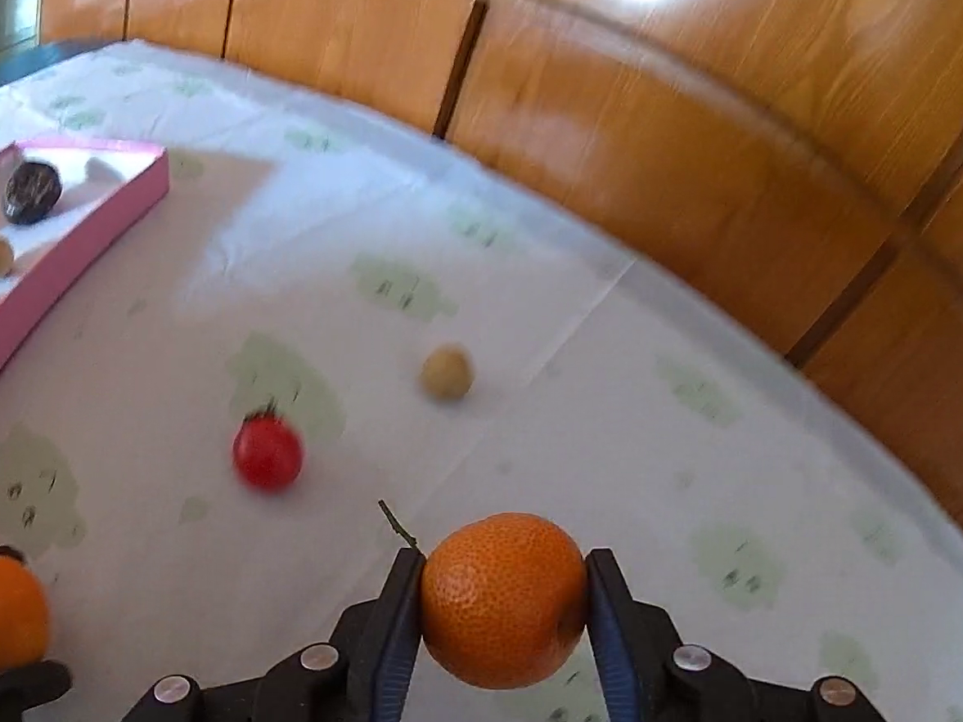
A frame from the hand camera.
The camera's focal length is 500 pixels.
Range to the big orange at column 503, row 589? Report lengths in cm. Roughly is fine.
10 centimetres.
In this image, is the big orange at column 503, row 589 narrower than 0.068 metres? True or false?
True.
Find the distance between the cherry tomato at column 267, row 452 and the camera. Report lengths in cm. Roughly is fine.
17 centimetres.
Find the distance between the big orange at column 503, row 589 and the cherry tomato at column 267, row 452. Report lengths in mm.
116 millimetres.
